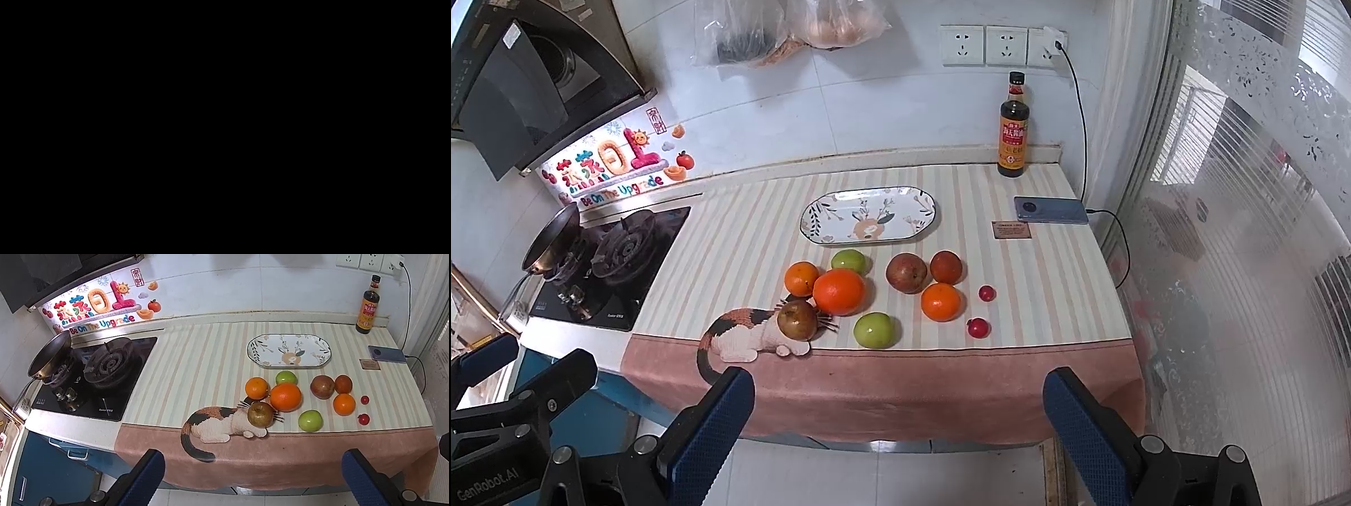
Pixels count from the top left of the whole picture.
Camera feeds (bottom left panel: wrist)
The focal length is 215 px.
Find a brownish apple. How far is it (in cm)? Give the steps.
Pixel: (261, 414)
Edges: (247, 413), (274, 416)
Apparent size = sqrt((274 - 247)^2 + (416 - 413)^2) = 27 px
Physical size ≈ 6.5 cm
Depth = focal length * physical size / apparent size = 215 * 6.5 / 27 = 51.8 cm
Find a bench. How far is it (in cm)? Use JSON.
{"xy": [278, 460], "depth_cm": 49.3}
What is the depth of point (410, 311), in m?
0.597
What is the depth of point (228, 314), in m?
0.809
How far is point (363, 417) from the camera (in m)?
0.526
